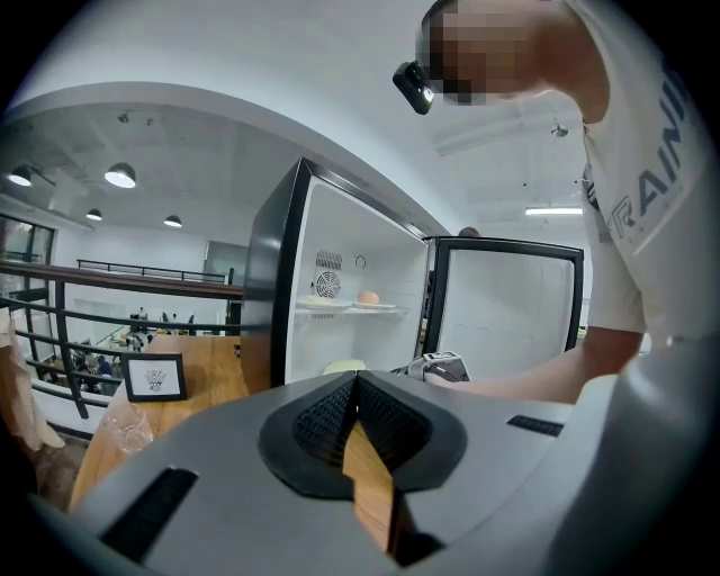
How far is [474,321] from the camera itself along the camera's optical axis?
0.379 metres

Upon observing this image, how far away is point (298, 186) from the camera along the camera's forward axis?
19.9 centimetres

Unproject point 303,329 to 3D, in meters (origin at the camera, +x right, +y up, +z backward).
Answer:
(-0.147, -0.110, -0.450)

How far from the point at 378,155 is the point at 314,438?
6.250ft

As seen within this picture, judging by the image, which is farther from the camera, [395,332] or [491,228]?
[491,228]

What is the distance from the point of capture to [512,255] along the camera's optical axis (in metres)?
0.331

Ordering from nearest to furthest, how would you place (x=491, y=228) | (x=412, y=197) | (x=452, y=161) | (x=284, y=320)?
1. (x=284, y=320)
2. (x=412, y=197)
3. (x=452, y=161)
4. (x=491, y=228)

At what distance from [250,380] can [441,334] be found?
0.479 meters

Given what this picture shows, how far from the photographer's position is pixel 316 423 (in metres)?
0.067

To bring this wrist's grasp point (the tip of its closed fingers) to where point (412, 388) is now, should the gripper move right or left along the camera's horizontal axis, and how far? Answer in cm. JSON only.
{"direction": "right", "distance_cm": 2.1}

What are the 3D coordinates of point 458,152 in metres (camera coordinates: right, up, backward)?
(1.656, 2.230, -2.080)

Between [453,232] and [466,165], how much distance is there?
124.3 cm

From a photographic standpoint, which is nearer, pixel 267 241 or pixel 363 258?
pixel 267 241

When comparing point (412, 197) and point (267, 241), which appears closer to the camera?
point (267, 241)

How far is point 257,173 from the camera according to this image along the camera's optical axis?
246.4cm

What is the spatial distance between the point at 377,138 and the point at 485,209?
351.1 cm

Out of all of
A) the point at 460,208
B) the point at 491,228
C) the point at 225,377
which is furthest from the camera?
the point at 491,228

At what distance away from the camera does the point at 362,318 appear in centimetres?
59.1

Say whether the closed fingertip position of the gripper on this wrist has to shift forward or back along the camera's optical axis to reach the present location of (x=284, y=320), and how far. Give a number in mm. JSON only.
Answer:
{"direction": "forward", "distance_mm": 94}

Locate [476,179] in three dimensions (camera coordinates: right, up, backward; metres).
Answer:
(2.308, 2.119, -2.544)

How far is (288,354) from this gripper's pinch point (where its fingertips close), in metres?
0.148

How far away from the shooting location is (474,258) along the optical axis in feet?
1.262

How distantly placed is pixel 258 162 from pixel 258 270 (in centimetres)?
313.6

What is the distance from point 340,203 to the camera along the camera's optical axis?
0.271 metres

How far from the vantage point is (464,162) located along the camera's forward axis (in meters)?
2.248

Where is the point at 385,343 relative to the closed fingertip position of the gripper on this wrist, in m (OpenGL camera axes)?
(0.083, -0.122, -0.415)

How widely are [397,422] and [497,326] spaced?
0.432 m
